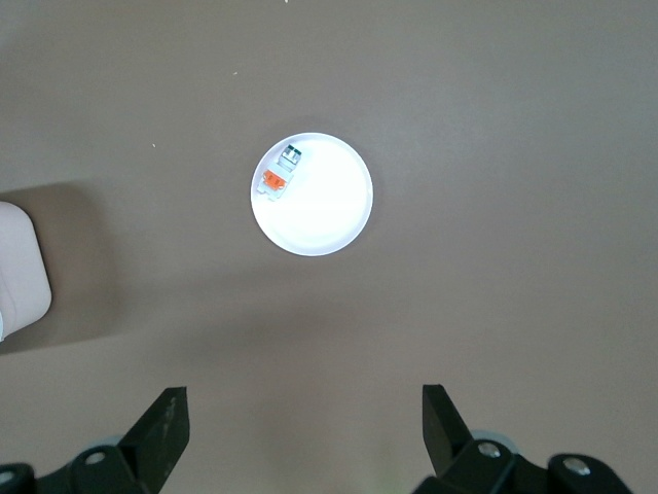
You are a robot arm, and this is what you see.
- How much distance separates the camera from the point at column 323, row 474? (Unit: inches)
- Looks like 26.7 inches.
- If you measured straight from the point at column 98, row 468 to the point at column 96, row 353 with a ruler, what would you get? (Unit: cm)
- 66.3 centimeters
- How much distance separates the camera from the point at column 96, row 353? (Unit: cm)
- Around 65.9 centimeters.
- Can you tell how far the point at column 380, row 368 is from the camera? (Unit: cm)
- Roughly 65.0 centimeters.
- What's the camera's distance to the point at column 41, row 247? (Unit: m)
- I'd estimate 0.638 meters.
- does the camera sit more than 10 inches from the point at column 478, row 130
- yes
